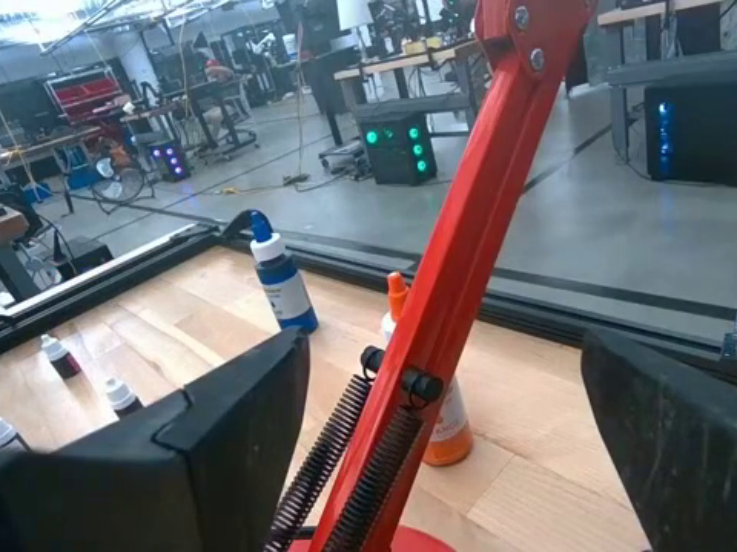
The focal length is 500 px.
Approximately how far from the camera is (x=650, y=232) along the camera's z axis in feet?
6.99

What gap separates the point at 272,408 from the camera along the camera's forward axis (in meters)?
0.09

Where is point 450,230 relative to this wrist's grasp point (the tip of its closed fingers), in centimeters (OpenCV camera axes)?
(0.1, -2.9, 0.9)

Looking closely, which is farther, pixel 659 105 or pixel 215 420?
pixel 659 105

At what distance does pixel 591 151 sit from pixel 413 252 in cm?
156.8

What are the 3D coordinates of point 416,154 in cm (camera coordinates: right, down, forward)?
(34.5, -85.5, 347.5)

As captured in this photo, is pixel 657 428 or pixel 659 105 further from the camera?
pixel 659 105

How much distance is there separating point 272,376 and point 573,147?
370.6 centimetres

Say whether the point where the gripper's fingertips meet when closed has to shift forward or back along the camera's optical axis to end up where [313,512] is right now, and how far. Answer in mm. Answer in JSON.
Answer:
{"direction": "forward", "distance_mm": 171}

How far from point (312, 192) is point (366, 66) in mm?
1027

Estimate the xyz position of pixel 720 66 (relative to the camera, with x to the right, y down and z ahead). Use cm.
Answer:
(168.5, -100.3, 224.0)

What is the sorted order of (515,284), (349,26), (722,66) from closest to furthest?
(515,284)
(722,66)
(349,26)

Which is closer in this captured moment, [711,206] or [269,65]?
[711,206]

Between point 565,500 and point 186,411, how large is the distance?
23.2cm

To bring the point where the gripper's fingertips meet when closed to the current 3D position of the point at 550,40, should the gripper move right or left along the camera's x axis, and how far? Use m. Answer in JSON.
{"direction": "right", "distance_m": 0.027}

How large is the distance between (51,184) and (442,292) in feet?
15.09

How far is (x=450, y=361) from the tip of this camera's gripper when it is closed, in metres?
0.01

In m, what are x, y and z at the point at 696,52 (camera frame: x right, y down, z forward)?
(1.719, -1.172, 2.466)

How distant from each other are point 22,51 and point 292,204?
7.138ft

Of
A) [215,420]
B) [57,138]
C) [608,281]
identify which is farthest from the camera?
[57,138]

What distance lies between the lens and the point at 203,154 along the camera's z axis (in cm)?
439.4

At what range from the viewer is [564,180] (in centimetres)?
291.2

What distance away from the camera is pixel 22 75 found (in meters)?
3.73

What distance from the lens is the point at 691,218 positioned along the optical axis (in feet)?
7.00

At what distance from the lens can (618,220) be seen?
2317mm

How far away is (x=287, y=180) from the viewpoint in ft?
13.99

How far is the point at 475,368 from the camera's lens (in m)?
0.35
